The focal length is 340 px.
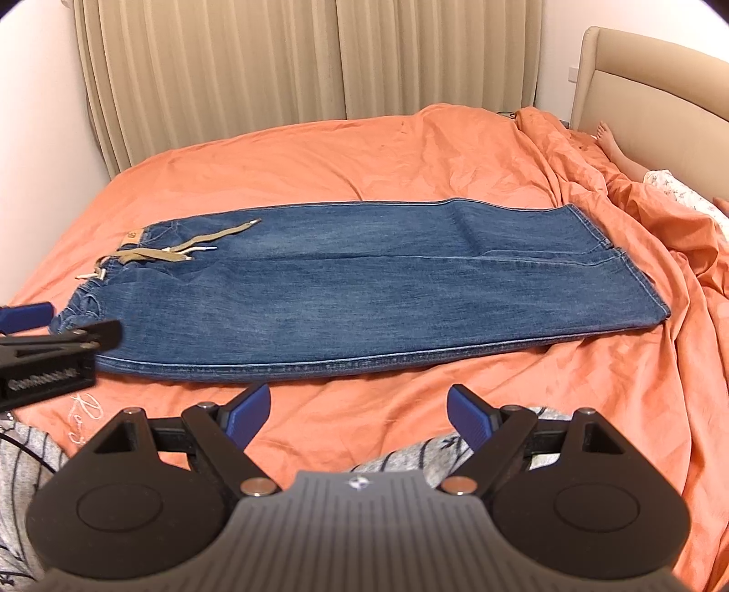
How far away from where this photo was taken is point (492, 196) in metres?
0.653

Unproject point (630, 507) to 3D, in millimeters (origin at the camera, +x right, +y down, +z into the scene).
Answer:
(49, 37, 41)

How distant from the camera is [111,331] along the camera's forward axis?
0.562 feet

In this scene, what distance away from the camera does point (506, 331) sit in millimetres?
377

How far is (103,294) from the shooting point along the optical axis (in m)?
0.411

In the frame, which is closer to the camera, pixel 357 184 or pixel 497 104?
pixel 357 184

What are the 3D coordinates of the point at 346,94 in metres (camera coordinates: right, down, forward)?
(-0.102, -1.041, 1.412)

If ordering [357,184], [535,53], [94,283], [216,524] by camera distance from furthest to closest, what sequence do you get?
1. [535,53]
2. [357,184]
3. [94,283]
4. [216,524]

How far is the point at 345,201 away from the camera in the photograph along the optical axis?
652 mm

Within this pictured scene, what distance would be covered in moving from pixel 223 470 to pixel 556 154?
0.919 m

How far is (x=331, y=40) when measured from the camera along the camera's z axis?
1.220 meters

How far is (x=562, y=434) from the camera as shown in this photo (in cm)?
8.0

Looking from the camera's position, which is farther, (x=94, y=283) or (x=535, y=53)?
(x=535, y=53)

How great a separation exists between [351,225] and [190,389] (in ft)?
1.257

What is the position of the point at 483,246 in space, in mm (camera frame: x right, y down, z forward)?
(180, -100, 508)

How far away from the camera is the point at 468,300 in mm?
420

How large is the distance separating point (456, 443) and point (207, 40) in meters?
1.748

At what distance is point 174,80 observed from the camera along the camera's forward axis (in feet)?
3.748

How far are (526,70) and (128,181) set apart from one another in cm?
197.6

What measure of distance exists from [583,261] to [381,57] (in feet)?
4.723

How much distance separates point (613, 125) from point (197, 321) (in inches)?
60.51

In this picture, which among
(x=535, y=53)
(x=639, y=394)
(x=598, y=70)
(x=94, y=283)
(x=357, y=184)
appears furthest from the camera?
(x=535, y=53)

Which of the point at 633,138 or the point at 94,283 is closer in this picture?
the point at 94,283
